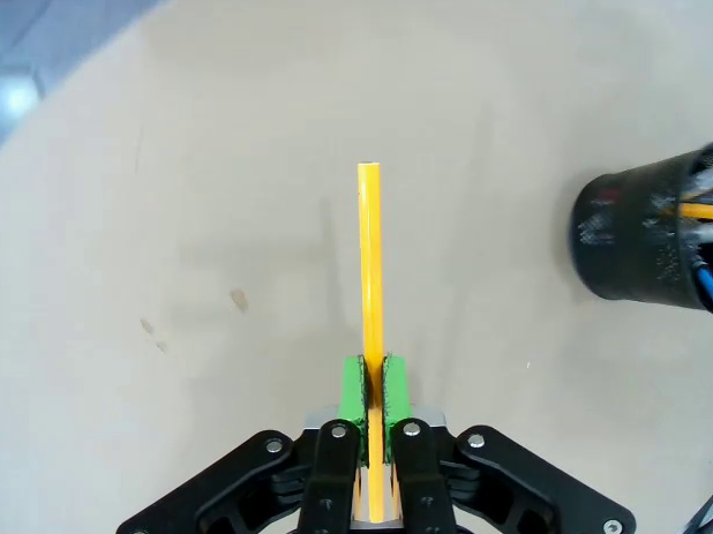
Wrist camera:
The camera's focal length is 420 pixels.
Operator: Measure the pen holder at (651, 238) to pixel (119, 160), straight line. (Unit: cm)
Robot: Straight line: 28.1 centimetres.
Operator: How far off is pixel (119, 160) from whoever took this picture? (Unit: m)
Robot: Roughly 0.213 metres.
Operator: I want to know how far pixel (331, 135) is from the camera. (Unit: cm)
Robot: Its depth is about 21.9 centimetres.
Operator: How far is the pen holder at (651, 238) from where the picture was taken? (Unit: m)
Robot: 0.154 metres.
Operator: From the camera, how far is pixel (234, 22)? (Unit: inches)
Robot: The camera is 8.4 inches from pixel (234, 22).
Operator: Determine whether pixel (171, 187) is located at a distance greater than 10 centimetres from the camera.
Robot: yes
